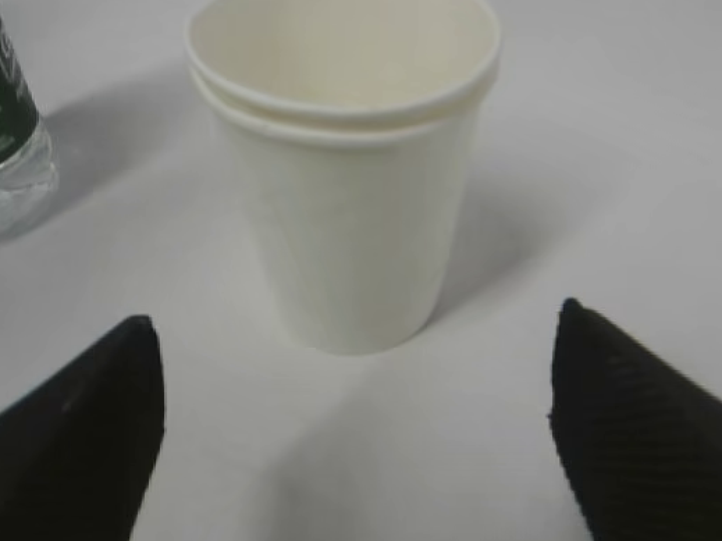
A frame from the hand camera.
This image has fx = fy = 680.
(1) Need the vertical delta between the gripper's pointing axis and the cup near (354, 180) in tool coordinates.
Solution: up by 2.1 cm
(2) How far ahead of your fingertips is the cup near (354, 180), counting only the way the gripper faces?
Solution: 3.0 cm
